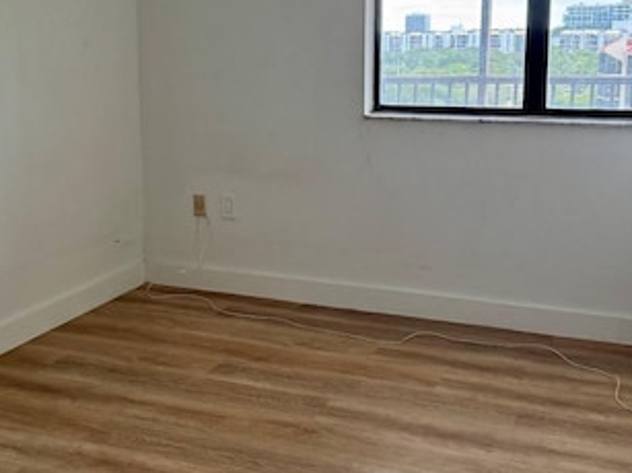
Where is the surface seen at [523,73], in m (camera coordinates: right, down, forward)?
(0.90, -0.71, 3.77)

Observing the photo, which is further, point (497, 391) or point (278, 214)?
point (278, 214)

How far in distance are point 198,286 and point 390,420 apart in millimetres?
1749

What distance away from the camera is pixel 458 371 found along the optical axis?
11.5ft

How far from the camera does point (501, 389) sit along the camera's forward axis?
10.9 feet

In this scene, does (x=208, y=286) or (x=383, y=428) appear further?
(x=208, y=286)

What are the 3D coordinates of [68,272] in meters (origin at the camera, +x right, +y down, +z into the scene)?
(-1.17, 0.17, 4.02)

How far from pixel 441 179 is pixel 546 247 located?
54cm

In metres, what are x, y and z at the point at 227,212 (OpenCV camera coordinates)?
(-0.46, -0.12, 4.40)

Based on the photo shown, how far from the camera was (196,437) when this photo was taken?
2910 millimetres

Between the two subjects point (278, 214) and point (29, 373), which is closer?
point (29, 373)

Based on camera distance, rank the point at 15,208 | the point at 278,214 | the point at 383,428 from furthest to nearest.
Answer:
1. the point at 278,214
2. the point at 15,208
3. the point at 383,428

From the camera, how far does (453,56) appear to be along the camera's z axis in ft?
12.7

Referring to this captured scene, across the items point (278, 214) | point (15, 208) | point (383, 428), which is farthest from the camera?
point (278, 214)

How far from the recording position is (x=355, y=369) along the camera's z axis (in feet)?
11.5

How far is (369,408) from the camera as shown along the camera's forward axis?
3.15 metres

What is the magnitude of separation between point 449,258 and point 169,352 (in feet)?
4.42

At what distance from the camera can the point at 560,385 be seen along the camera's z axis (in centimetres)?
337

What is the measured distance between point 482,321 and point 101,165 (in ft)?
6.44

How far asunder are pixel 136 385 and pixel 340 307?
1261 mm

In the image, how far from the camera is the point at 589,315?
12.6 ft

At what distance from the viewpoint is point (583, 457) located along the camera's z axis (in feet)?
9.24

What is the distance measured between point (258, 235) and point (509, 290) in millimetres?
1251
